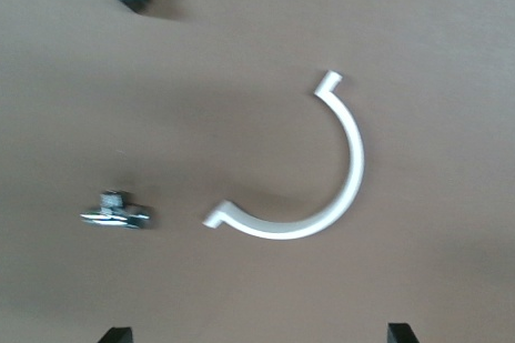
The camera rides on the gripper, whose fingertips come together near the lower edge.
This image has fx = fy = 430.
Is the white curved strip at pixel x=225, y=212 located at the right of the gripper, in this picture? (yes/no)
No

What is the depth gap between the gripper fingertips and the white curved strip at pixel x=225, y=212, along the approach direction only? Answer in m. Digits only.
0.263

